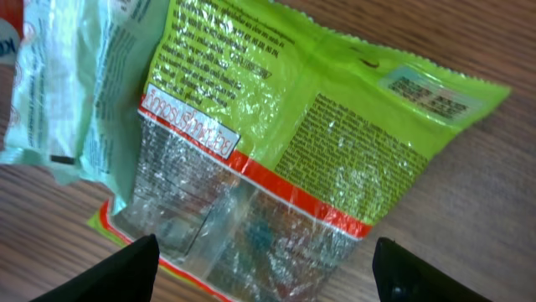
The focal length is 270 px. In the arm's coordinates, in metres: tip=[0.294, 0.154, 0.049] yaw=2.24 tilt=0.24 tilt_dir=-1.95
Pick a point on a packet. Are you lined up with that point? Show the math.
Packet: pixel (88, 45)
Going straight down, the gripper lands at: (272, 214)
Error right in the image ≈ -0.078 m
Error up in the image ≈ 0.072 m
Image right, in the arm's axes = (cos(yaw), sin(yaw)) = (cos(2.24), sin(2.24)) = (-0.620, 0.784)
Image up, in the arm's axes = (-sin(yaw), cos(yaw)) = (-0.784, -0.620)
Move = error right × image right + error up × image up = -0.078 × (-0.620, 0.784) + 0.072 × (-0.784, -0.620) = (-0.008, -0.106) m
Target = tip + move = (0.294, 0.154) + (-0.008, -0.106) = (0.286, 0.048) m
Length of the move = √((-0.008)² + (-0.106)²) = 0.106 m
Lined up (within 0.02 m)? 0.106 ≥ 0.02, so no
